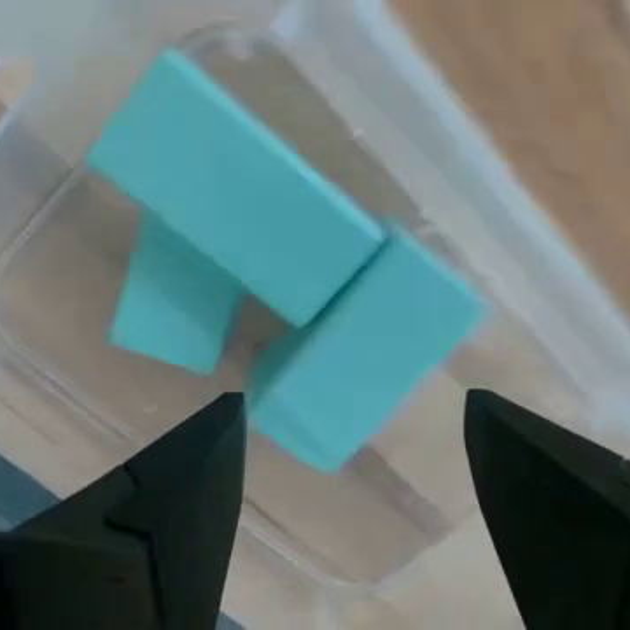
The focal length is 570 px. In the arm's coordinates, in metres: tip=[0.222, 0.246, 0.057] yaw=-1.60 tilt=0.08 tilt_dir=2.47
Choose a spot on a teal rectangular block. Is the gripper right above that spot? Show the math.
Teal rectangular block: pixel (335, 377)
Where the gripper would land: (359, 340)
Gap right in the picture ≈ -0.006 m
Gap up in the picture ≈ -0.010 m
Picture right, in the arm's axes = (cos(yaw), sin(yaw)) = (cos(-1.60), sin(-1.60)) = (-0.029, -1.000)
Picture up, in the arm's axes = (-sin(yaw), cos(yaw)) = (1.000, -0.029)
Move = gap right × picture right + gap up × picture up = -0.006 × (-0.029, -1.000) + (-0.010) × (1.000, -0.029) = (-0.010, 0.006) m
New position = tip + move = (0.222, 0.246) + (-0.010, 0.006) = (0.212, 0.252) m
Length of the move = √((-0.010)² + 0.006²) = 0.012 m
Lined up (within 0.02 m)? 0.012 < 0.02, so yes
